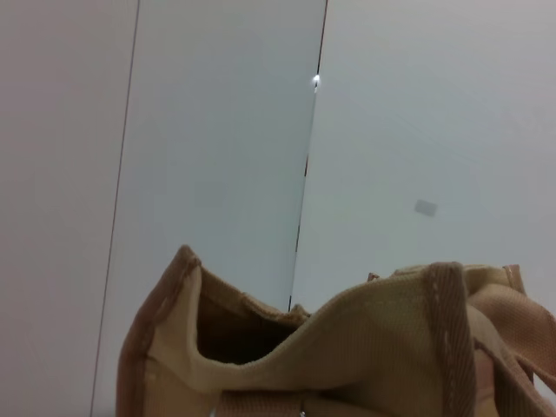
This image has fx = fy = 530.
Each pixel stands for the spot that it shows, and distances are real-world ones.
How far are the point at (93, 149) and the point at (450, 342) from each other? It comes to 15.5 in.
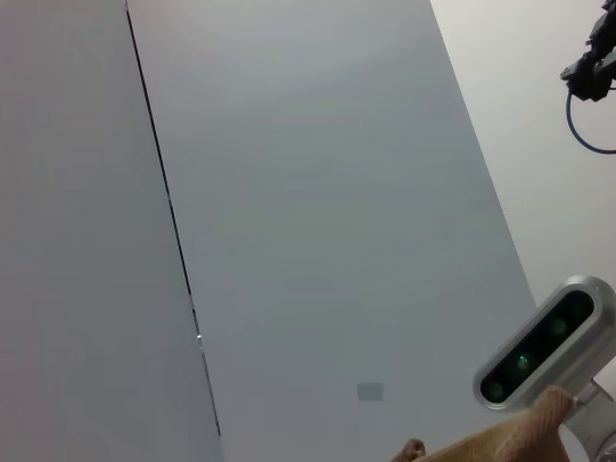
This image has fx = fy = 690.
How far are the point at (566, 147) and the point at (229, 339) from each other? It comes to 49.5 in.
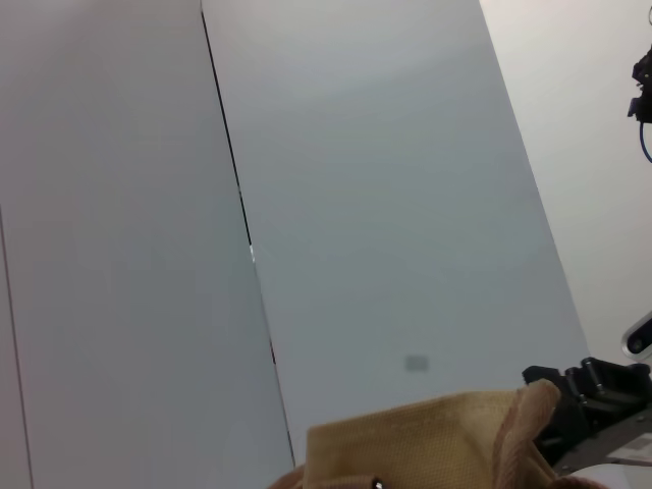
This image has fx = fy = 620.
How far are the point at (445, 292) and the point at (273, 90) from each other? It comes to 15.0 in.
